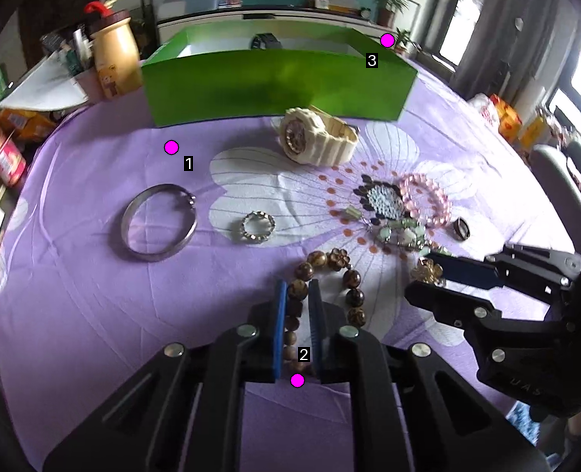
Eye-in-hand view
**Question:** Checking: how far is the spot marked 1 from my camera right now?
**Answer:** 184 millimetres

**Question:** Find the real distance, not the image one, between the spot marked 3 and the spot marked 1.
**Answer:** 2428 millimetres

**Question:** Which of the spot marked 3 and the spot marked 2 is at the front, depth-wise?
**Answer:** The spot marked 2

